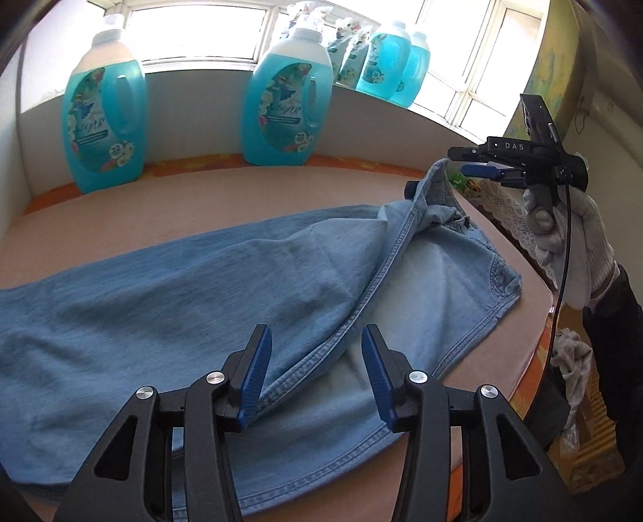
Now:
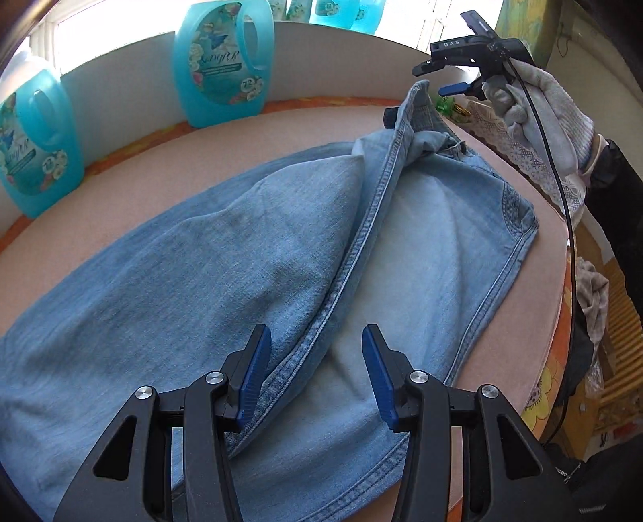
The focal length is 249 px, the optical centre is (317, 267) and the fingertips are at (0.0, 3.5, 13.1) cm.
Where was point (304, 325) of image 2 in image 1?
[336, 326]
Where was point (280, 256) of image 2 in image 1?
[325, 279]
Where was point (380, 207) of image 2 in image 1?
[394, 260]
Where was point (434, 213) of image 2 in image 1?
[432, 272]
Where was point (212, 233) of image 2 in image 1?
[277, 254]
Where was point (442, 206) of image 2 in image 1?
[439, 267]
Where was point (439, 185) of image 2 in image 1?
[440, 251]
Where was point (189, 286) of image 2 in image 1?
[252, 287]
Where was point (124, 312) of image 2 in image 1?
[195, 293]
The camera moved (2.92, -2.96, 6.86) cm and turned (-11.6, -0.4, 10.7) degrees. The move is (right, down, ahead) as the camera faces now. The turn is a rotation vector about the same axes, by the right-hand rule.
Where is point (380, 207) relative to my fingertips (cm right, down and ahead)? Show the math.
In image 1: (394, 260)
Lens distortion: too large to triangulate
Depth by eye: about 20.2 cm
Right of the camera: about 5.4 cm
Down from the camera: about -5.1 cm
Offset = (right, down, depth) - fingertips = (5.4, -5.1, 20.2) - (0.0, 3.5, 13.1) = (5.4, -8.6, 7.1) cm
Is that point where the fingertips would close? no
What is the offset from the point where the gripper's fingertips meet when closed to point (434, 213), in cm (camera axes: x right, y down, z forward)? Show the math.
In image 1: (432, 272)
Lens distortion: too large to triangulate
Depth by eye: about 24.1 cm
Right of the camera: about 12.5 cm
Down from the camera: about -5.7 cm
Offset = (right, down, depth) - fingertips = (12.5, -5.7, 24.1) - (0.0, 3.5, 13.1) = (12.5, -9.2, 11.0) cm
Is that point where the fingertips would close? no
